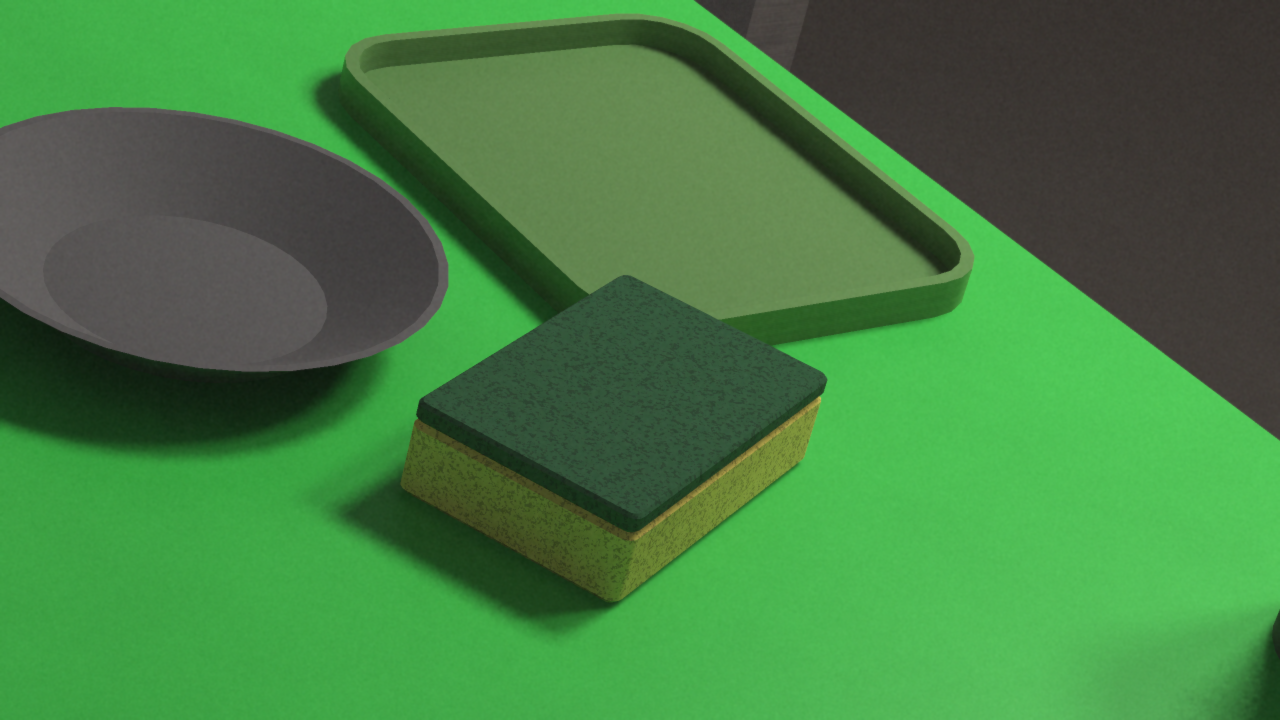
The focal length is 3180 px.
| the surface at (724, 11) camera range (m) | 2.534 |
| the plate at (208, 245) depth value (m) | 0.947 |
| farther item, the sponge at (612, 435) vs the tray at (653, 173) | tray |
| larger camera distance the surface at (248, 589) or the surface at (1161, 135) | surface at (1161, 135) |
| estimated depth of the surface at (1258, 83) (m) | 2.864 |
